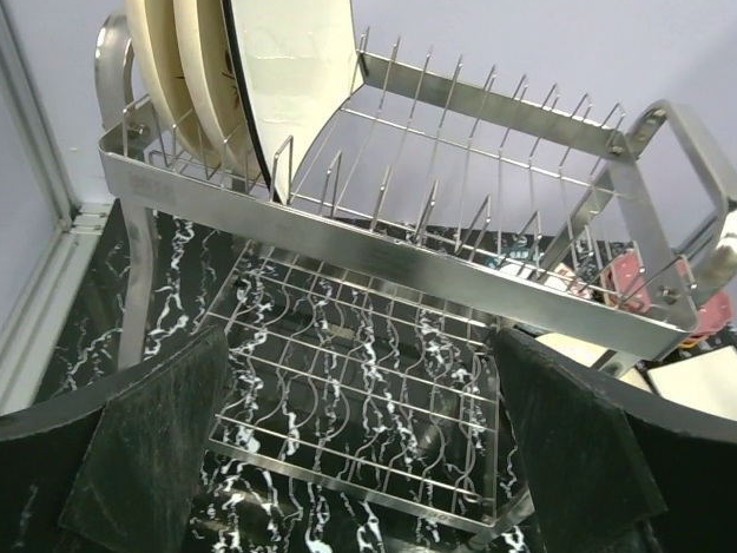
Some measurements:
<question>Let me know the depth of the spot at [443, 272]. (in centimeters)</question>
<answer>~25.8 centimeters</answer>
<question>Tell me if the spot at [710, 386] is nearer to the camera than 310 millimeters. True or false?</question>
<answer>false</answer>
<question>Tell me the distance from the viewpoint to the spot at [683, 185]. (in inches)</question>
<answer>~33.7 inches</answer>
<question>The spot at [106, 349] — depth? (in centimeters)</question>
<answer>~56.9 centimeters</answer>
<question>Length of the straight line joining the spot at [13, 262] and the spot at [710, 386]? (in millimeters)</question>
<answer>~1046 millimeters</answer>
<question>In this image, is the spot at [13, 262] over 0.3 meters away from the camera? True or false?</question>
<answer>true</answer>
